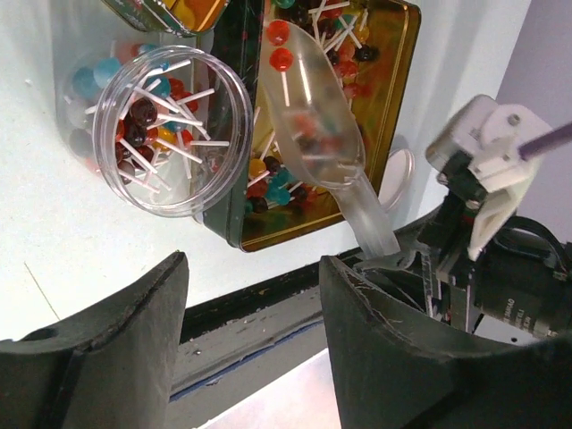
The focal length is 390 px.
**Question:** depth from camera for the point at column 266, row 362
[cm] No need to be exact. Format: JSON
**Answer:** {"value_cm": 43}

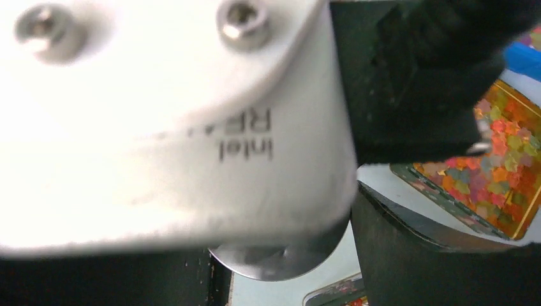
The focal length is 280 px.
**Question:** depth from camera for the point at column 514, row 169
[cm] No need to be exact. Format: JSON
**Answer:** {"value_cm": 39}

